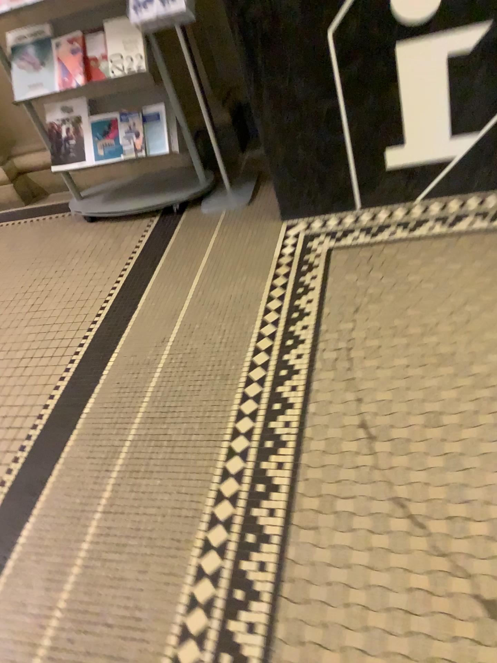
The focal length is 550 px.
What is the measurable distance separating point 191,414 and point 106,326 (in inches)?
23.7

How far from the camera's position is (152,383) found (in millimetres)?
1705

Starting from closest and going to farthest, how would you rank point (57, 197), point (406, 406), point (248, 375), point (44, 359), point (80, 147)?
point (406, 406)
point (248, 375)
point (44, 359)
point (80, 147)
point (57, 197)

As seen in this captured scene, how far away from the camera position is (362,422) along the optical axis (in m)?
1.37

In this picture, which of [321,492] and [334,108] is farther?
[334,108]

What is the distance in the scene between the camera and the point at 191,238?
2.26 meters

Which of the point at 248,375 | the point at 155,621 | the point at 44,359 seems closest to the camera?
the point at 155,621

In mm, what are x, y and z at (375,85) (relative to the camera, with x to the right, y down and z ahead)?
(416, -776, 1776)

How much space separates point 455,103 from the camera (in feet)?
5.79

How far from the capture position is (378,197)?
6.64ft

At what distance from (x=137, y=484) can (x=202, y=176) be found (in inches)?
60.9

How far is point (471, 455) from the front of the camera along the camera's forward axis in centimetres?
122

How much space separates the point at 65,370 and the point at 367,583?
1224mm

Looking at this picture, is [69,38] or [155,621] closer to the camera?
[155,621]

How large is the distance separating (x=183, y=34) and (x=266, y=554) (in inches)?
85.5

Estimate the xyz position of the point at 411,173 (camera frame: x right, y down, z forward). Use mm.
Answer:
(592, -544, 1971)

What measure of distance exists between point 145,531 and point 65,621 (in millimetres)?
252

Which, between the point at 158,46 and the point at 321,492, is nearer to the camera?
the point at 321,492

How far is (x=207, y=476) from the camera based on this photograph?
55.1 inches

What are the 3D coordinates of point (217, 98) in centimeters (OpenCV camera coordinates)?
(-15, -112, 272)

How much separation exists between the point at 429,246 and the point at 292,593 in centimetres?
115

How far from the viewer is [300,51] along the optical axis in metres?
1.74

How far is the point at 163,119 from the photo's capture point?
234cm
